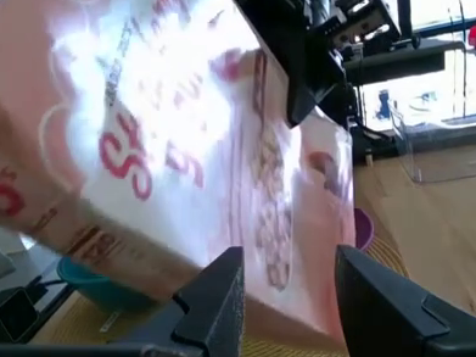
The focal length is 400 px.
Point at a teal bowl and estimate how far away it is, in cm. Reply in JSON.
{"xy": [112, 296], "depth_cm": 39.3}
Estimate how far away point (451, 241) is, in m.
0.44
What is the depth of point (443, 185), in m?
0.58
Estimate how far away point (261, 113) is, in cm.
26.3
